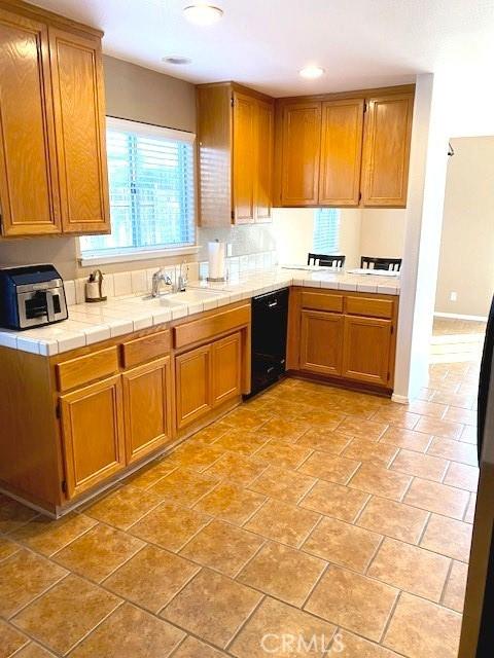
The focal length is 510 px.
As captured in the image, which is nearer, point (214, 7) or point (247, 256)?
point (214, 7)

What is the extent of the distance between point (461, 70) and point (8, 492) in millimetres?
3715

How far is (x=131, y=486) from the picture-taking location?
9.11ft

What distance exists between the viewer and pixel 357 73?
11.2 ft

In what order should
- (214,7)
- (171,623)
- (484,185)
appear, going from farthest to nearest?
1. (484,185)
2. (214,7)
3. (171,623)

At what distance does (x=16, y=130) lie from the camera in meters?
2.33

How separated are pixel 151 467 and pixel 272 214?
8.82 ft

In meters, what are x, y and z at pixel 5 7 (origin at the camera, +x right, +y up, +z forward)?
(-1.05, 1.40, 2.21)

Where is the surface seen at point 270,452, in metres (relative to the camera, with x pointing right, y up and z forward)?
(0.14, -0.77, 3.15)

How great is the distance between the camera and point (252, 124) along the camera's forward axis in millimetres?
4031

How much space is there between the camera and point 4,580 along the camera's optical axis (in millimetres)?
2066

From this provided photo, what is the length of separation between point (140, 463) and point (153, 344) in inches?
28.6

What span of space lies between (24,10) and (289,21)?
1225mm

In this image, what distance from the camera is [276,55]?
119 inches

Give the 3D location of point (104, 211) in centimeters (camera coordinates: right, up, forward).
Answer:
(-80, 66, 284)

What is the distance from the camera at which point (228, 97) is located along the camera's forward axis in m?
3.74

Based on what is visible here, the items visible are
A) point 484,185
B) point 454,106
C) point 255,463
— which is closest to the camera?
point 255,463

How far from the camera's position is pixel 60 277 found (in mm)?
2670

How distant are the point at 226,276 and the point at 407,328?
1.47 metres

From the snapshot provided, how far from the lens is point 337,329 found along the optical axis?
4.14 metres

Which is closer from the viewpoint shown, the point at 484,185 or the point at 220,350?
the point at 220,350

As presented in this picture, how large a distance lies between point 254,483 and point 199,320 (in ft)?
3.44
